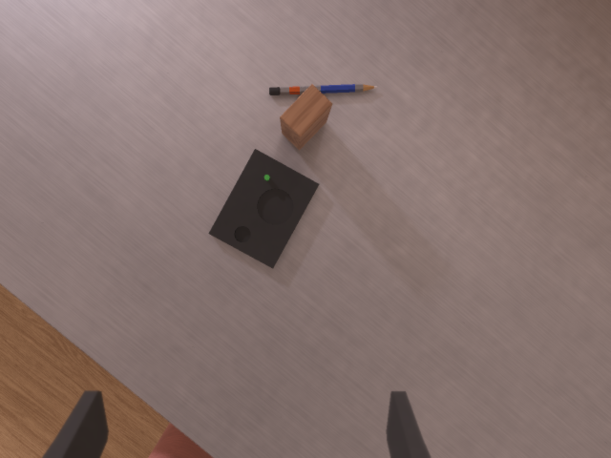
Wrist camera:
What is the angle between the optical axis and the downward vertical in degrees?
2°.

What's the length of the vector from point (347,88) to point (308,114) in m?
0.101 m.

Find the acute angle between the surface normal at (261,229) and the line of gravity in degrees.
0°.

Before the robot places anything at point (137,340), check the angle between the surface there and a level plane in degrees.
0°.

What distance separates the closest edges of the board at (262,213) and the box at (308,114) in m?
0.022 m.

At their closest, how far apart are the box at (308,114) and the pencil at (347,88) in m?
0.012 m.

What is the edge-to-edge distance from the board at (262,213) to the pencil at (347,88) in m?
0.061 m.

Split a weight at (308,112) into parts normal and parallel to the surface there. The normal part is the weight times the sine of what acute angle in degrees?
90°.

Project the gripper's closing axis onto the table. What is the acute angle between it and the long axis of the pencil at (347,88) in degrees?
3°.

